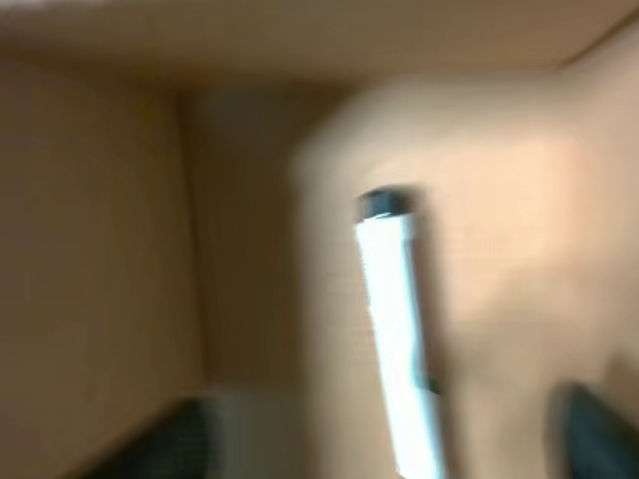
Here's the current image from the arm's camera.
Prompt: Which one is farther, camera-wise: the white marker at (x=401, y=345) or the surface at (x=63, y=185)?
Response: The white marker at (x=401, y=345)

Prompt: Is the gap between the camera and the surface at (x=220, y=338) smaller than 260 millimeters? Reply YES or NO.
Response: YES

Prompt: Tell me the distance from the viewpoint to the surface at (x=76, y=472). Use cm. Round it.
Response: About 7 centimeters

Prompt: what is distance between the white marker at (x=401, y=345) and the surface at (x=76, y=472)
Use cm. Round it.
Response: About 12 centimeters

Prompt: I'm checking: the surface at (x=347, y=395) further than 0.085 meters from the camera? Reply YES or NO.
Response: YES

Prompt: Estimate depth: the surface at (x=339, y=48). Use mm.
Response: About 124 millimeters

